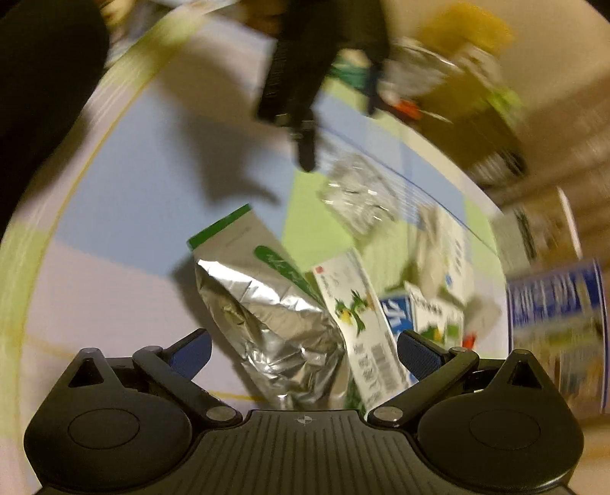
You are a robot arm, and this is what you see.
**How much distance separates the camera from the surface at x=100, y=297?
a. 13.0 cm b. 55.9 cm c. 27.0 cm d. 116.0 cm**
a.

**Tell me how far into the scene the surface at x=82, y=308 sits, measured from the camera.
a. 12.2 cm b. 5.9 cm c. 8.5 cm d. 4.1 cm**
a.

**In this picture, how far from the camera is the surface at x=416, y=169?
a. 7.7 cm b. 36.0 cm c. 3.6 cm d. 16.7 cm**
b.

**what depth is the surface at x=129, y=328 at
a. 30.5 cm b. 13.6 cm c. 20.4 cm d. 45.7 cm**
b.

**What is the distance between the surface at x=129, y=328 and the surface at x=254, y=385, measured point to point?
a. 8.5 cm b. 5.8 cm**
a.

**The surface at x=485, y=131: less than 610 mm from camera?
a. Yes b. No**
b.

